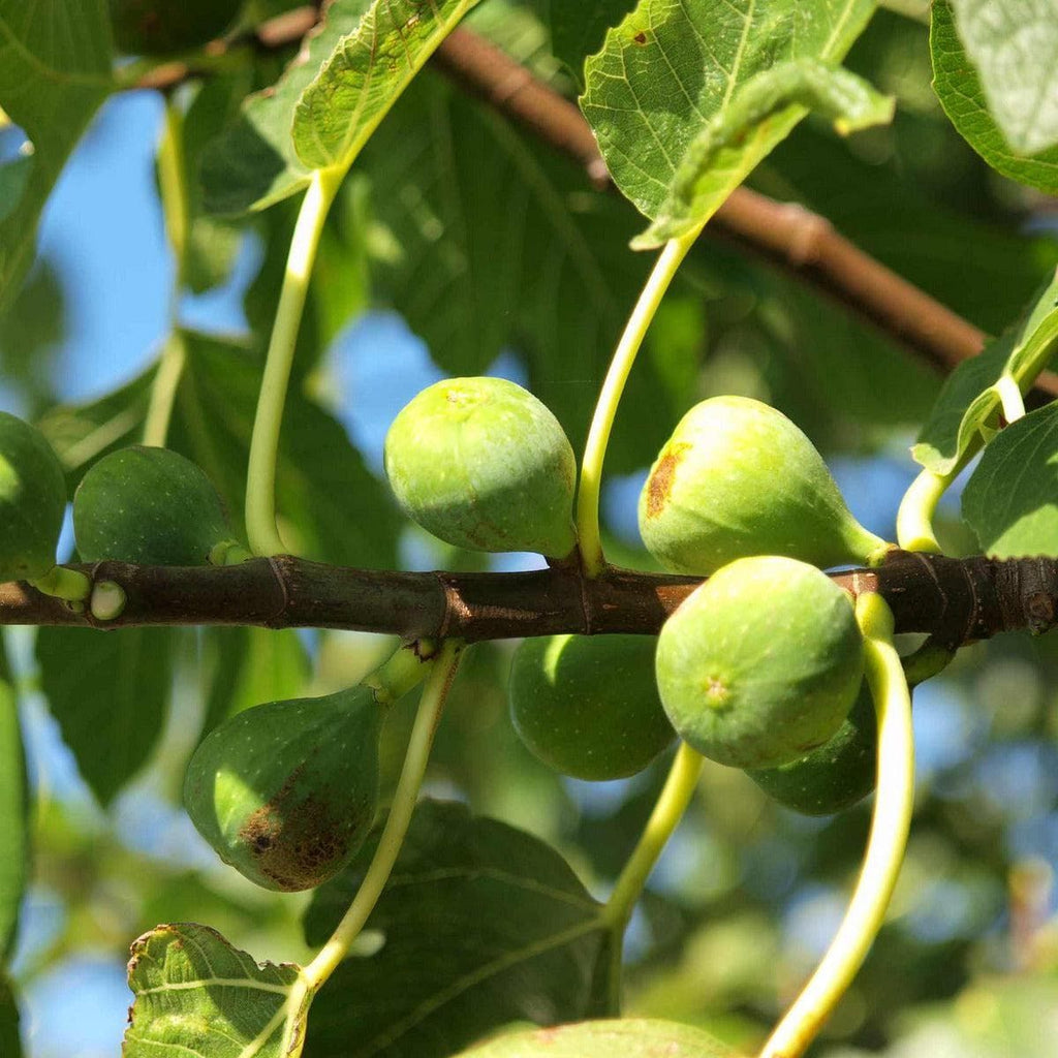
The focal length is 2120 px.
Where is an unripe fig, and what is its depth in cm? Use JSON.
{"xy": [745, 494], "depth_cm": 40.7}
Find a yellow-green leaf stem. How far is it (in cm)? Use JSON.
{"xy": [284, 363], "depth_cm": 44.8}
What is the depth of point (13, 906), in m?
0.562
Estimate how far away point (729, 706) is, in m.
0.372
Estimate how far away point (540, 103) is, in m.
0.657
